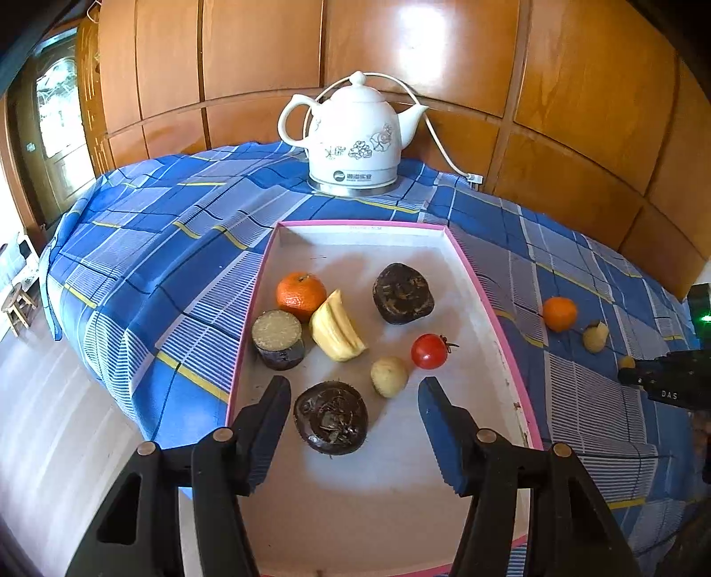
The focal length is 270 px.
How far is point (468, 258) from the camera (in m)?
0.283
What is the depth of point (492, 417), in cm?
16.9
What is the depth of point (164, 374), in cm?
18.0
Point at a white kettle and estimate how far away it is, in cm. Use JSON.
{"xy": [354, 143], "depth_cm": 33.0}
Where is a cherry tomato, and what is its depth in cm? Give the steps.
Location: (430, 349)
Endpoints: (417, 366), (442, 336)
Apparent size = sqrt((442 - 417)**2 + (366 - 336)**2) = 39 px
Actual size ~ 2.7 cm
Distance from the camera = focal length * actual size / apparent size = 270 * 2.7 / 39 = 18.7 cm
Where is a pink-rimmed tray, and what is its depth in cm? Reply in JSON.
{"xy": [373, 511], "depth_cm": 12.8}
